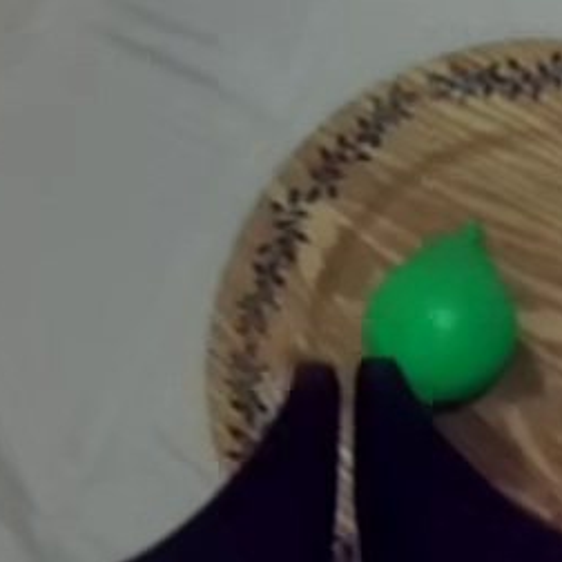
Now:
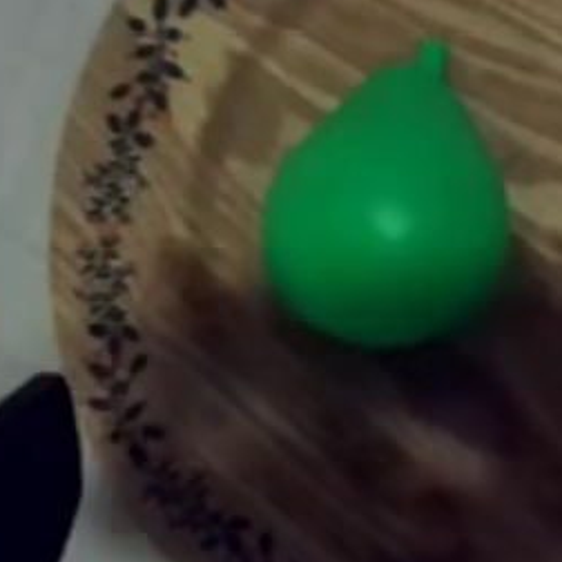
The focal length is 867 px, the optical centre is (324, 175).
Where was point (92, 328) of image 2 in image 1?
[234, 404]
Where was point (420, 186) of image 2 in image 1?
[460, 297]
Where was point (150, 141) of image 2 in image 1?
[283, 281]
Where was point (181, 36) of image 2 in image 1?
[308, 215]
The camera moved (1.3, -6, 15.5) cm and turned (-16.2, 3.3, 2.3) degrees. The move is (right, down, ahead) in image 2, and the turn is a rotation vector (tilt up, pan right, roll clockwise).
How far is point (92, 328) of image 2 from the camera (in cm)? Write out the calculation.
Same point in image 1: (234, 404)
Lens distortion: too large to triangulate
Depth ≈ 30.7 cm
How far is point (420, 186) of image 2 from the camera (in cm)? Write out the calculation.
Same point in image 1: (460, 297)
Lens distortion: small
Without the rotation = (460, 297) rotated by (16.2, -3.3, -2.3) degrees = (409, 46)
Shift in y = 46 − 186 = -140 px
Pixels from centre = 46 − 175 = -129 px
Depth = (focal length × move down − pixels from centre × move ahead) / shift = (867 × (-6) − (-129) × 15.5) / (-140) = (-5202 − (-1999.5)) / (-140) = -3202.5 / (-140) = 22.9 cm
